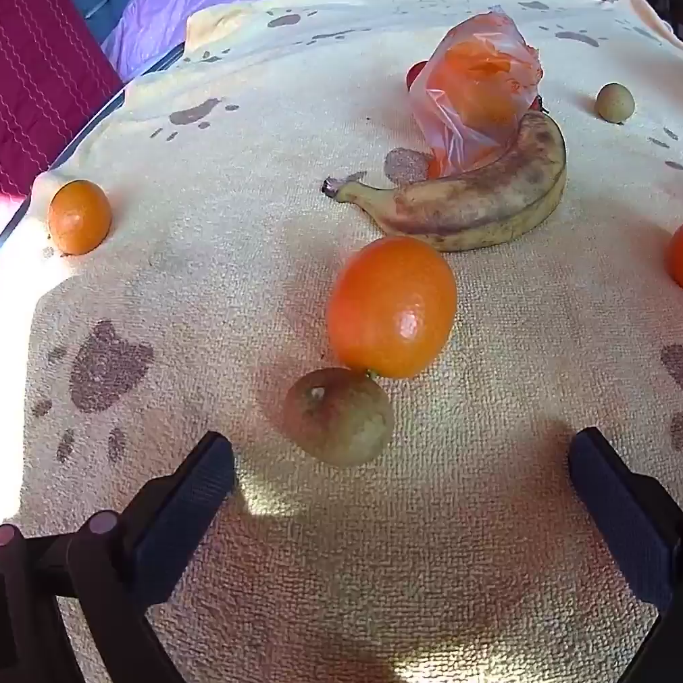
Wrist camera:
Suppose a radar at the camera lens pinged once. Would the echo off the large orange near (392, 307) arrive before the echo off the small orange near (79, 217)?
yes
Under the convention that brightness falls off with distance from the lens in a depth image, which object shows up more brightly, the brownish-green round fruit near (340, 417) or the spotted banana?
the brownish-green round fruit
To focus on the brownish-green round fruit near (340, 417) instead of the spotted banana, should a photographer set the lens farther or nearer?
nearer
Someone facing the camera is told to glance toward the yellow paw-print towel near (471, 545). With 12 o'clock straight ahead, should they glance nearer 9 o'clock or 3 o'clock?
9 o'clock
